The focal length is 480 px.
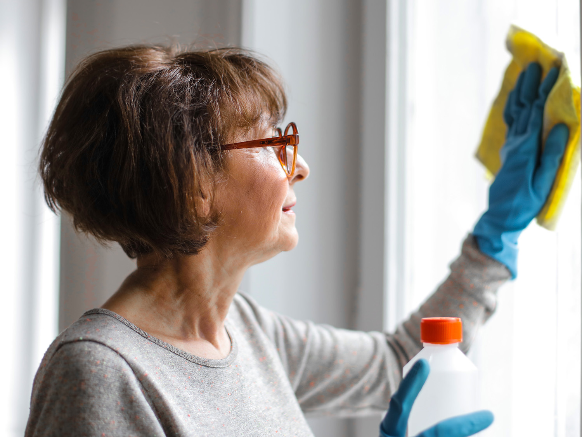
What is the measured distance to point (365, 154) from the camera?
118cm

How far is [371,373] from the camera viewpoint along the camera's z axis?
2.89 ft

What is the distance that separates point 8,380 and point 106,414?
0.88 meters

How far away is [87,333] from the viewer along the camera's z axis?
0.59 m

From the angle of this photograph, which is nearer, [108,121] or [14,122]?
[108,121]

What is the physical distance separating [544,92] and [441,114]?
307 millimetres

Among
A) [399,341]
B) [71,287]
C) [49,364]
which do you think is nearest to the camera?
[49,364]

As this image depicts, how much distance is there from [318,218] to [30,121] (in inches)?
31.0

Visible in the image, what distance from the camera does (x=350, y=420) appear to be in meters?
1.20

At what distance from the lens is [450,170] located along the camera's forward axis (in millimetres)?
1011

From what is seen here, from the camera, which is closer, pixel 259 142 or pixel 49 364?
pixel 49 364

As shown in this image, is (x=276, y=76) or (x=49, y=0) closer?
(x=276, y=76)

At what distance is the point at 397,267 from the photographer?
1110 millimetres

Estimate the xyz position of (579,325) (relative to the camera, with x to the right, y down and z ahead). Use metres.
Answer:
(0.44, 0.16, 0.71)

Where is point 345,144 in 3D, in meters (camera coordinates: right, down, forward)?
(0.14, -0.19, 1.20)

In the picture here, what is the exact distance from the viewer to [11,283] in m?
1.21

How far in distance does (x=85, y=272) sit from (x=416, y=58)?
97 centimetres

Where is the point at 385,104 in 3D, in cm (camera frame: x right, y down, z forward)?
(22, -27, 112)

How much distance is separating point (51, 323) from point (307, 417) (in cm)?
73

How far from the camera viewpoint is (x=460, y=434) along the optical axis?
55 cm

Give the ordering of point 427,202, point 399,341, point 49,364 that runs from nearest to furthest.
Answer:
point 49,364 < point 399,341 < point 427,202

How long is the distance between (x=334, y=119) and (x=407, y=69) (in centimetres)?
21

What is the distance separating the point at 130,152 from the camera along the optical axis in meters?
0.63
